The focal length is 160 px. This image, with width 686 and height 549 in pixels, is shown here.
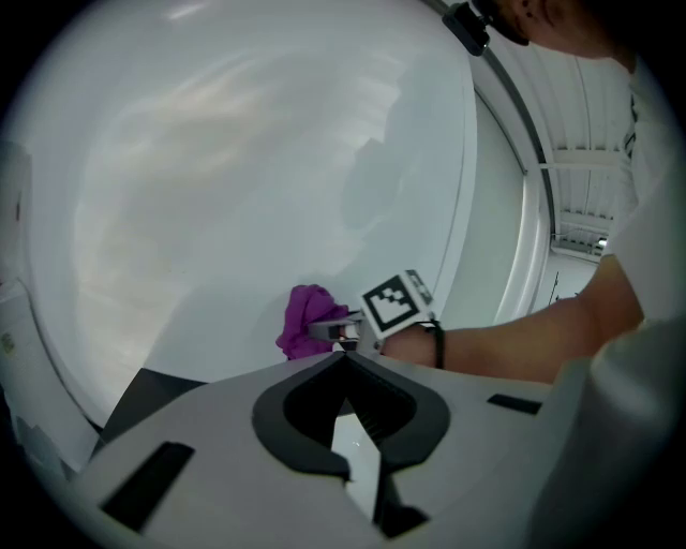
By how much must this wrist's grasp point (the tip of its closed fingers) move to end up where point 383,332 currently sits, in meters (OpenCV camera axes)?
(0.039, 0.016, 0.073)

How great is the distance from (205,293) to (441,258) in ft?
1.952

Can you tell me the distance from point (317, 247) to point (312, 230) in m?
0.034

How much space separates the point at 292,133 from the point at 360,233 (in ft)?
0.784

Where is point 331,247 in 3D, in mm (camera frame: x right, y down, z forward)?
(-24, -54, 318)

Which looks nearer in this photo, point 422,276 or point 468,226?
point 422,276

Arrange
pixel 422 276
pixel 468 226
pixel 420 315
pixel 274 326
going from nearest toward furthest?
pixel 420 315 < pixel 274 326 < pixel 422 276 < pixel 468 226

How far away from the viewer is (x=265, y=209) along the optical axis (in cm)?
25.7

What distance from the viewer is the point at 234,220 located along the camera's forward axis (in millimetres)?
241

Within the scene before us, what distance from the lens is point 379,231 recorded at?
348mm

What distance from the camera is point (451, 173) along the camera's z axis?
390 millimetres

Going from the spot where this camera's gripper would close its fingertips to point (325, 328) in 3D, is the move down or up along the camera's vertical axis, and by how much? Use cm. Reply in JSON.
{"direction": "down", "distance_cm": 2.9}

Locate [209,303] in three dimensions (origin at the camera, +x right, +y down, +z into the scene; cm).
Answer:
(-25.5, 5.7, 25.4)

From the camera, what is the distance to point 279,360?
33.3cm

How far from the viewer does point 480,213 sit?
0.579 meters

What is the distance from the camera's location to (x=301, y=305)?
0.260 meters

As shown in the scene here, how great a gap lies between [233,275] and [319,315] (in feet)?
0.574

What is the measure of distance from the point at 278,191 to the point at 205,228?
145 mm

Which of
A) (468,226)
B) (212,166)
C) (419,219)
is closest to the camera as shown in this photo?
(212,166)

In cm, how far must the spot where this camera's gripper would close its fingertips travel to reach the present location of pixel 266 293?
24.1

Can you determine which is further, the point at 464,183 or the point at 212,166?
the point at 464,183

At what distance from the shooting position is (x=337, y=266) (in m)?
0.332

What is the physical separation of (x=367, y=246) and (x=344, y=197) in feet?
0.366

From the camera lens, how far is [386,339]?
0.648 feet

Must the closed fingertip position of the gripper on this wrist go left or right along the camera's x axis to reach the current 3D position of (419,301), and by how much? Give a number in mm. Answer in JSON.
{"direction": "right", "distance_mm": 80}

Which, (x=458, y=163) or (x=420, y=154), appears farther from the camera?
(x=458, y=163)

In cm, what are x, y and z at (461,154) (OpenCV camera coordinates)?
(38.8, -39.5, 39.0)
